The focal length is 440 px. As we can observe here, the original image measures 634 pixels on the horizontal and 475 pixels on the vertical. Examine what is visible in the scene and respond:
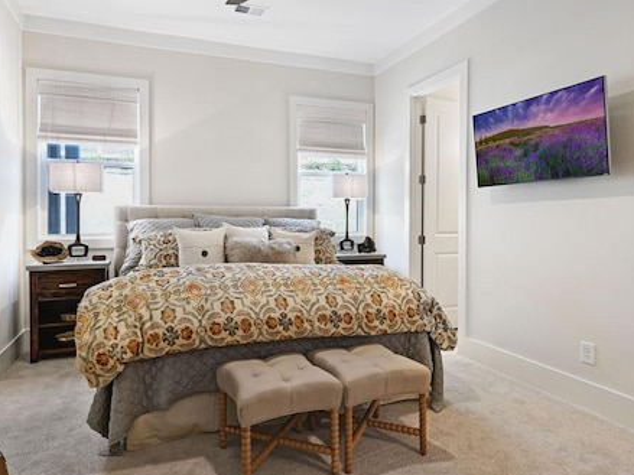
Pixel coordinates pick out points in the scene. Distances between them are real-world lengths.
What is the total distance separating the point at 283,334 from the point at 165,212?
7.62 ft

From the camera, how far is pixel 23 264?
3.84 m

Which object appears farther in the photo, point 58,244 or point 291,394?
point 58,244

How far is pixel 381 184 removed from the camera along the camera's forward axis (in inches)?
200

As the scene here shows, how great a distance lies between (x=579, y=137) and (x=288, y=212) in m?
2.71

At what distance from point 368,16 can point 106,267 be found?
3138 millimetres

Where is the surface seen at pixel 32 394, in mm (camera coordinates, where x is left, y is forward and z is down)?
(1857, 2834, 1025)

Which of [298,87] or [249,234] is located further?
[298,87]

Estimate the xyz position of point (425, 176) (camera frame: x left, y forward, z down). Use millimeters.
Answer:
(-1103, 4604, -626)

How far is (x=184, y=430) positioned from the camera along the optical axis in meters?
2.26

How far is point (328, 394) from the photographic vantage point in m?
1.95

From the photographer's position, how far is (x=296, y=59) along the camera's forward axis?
4.78 metres

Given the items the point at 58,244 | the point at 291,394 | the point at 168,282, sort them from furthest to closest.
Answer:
the point at 58,244 → the point at 168,282 → the point at 291,394

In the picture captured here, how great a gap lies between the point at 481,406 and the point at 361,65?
12.6ft

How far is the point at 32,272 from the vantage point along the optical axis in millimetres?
3393

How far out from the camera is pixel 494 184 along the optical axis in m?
3.35

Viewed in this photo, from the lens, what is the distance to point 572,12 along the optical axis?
2.84 metres

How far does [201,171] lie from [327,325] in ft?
8.63

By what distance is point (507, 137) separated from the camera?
3189 millimetres

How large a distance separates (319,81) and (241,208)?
1734mm

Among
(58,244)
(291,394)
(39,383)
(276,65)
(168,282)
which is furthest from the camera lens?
(276,65)

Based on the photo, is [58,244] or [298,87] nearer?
[58,244]

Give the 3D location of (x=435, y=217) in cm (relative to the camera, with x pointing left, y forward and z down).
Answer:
(-122, 466, -21)
